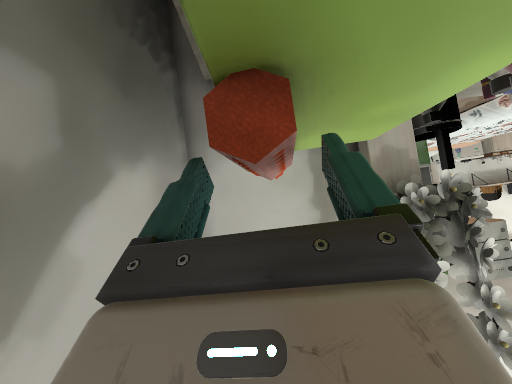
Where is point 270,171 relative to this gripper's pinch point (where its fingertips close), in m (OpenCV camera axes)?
(0.006, 0.005, 0.009)

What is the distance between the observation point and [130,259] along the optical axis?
2.81 inches

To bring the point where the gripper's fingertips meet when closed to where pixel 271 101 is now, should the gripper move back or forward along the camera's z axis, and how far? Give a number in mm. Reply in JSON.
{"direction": "back", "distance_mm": 45}

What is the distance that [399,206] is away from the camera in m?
0.07

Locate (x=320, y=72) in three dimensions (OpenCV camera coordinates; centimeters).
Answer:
(3.8, -7.0, 12.2)

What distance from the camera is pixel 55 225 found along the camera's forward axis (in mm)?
129

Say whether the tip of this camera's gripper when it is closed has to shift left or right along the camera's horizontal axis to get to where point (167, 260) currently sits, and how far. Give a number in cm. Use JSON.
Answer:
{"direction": "left", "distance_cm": 3.4}

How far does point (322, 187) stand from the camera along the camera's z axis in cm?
42.8

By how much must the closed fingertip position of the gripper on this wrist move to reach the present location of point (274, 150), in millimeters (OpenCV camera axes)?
(5, -1, -42)

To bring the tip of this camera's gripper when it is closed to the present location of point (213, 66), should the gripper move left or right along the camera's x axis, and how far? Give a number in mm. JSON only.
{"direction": "left", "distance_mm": 26}

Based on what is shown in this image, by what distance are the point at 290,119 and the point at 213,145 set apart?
4.2 centimetres

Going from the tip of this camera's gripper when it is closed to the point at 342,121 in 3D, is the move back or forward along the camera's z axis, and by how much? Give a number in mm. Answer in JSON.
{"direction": "forward", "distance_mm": 64}

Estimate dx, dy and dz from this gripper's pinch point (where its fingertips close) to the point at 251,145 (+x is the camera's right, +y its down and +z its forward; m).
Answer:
(-0.007, -0.003, -0.044)

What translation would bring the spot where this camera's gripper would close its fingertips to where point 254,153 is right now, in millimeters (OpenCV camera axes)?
(-6, 1, -44)

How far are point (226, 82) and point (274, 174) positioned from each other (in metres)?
0.10

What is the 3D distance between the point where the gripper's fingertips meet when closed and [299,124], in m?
0.08

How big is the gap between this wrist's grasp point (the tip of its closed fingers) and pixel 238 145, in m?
0.04

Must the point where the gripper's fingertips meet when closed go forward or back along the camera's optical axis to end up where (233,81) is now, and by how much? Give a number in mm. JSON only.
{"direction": "back", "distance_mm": 42}

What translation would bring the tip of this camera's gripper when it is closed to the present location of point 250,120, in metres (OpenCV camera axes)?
(-0.008, -0.016, -0.044)

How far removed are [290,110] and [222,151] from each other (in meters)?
0.04
